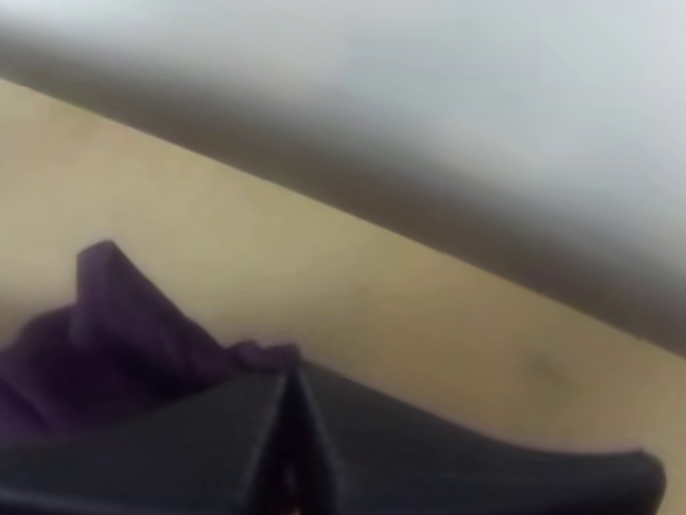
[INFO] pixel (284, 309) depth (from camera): 10.1 in.
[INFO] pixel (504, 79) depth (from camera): 11.7 in.
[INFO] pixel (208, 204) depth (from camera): 10.8 in.
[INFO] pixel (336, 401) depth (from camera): 2.8 in.
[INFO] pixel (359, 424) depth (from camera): 2.5 in.
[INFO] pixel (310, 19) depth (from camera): 12.1 in.
